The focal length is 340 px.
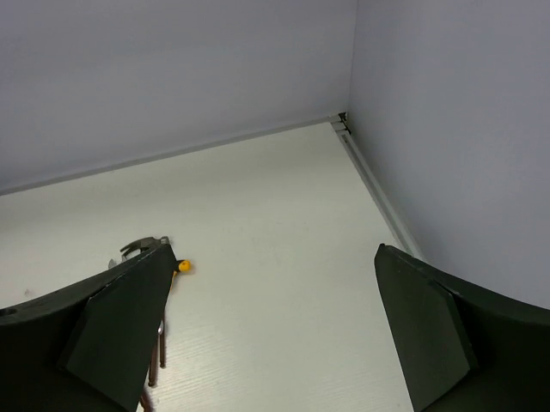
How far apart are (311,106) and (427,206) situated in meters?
0.355

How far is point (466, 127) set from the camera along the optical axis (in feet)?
1.321

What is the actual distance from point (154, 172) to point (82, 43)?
26.1cm

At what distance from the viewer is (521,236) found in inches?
14.10

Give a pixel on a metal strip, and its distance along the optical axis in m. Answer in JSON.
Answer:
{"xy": [371, 184], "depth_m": 0.646}

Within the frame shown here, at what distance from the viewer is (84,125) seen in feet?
2.189

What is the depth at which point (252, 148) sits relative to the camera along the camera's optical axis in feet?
2.390

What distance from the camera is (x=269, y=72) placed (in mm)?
672

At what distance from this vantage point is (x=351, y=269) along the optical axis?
0.530 metres

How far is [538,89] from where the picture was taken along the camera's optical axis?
30.1 cm

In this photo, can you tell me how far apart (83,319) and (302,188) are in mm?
576

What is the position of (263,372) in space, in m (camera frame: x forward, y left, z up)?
(0.448, 0.011, -0.224)

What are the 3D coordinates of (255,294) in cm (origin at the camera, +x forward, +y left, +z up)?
(51.9, 2.5, -13.8)

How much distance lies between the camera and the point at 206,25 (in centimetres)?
57.8

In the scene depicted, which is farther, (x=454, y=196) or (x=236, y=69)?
(x=236, y=69)

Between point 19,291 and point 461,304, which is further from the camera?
point 19,291

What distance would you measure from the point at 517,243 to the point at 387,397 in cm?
24.0

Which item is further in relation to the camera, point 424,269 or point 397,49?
point 397,49
